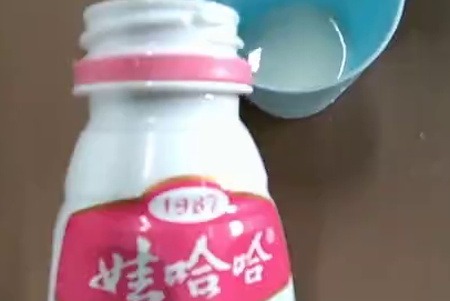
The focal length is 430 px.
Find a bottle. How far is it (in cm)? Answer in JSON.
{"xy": [172, 257], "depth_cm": 7.4}
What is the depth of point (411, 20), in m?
0.231
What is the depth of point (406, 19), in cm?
23.1
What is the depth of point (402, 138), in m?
0.228
